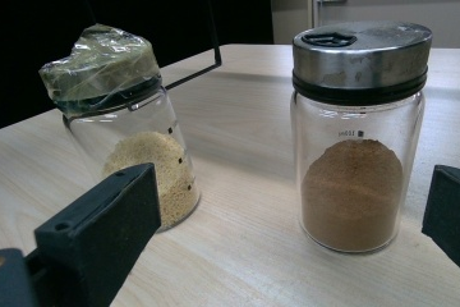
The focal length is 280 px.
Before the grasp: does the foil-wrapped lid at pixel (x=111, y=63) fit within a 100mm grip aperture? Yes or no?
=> Yes
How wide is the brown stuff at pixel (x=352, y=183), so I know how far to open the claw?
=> 48mm
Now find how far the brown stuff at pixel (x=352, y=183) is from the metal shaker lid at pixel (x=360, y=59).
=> 54mm
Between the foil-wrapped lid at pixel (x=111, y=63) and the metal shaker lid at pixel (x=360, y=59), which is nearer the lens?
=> The metal shaker lid
